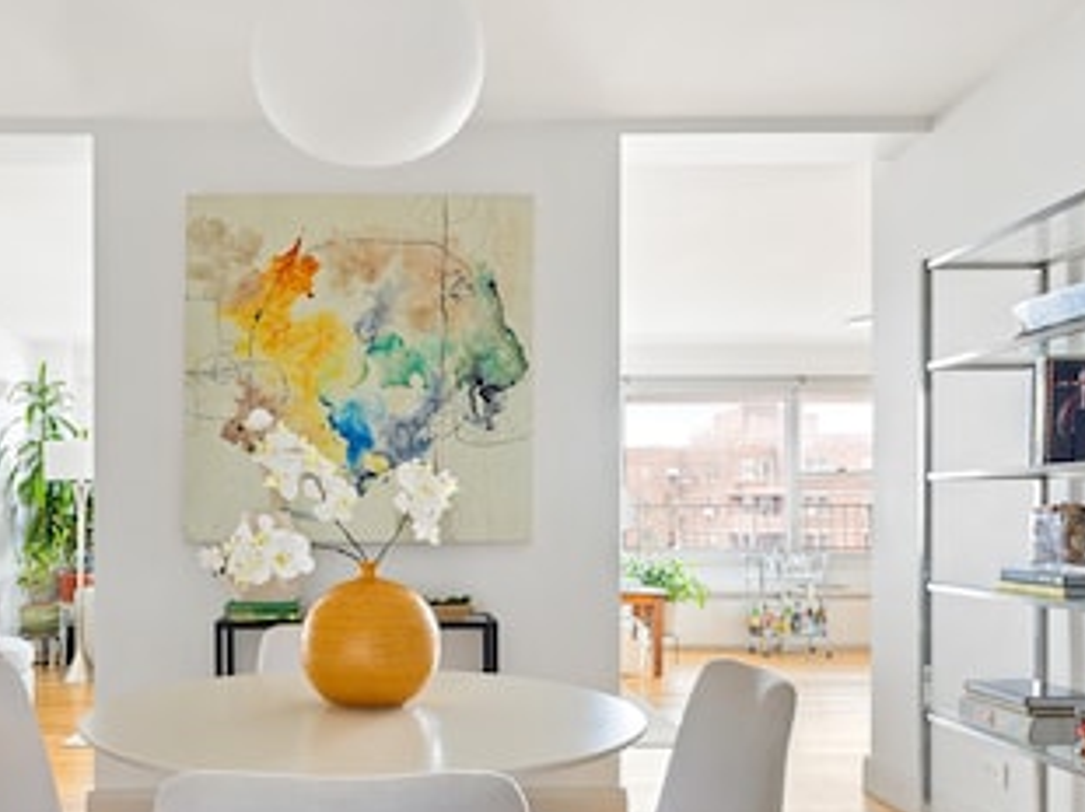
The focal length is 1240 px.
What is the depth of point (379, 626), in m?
2.074
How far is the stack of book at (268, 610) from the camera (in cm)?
406.8
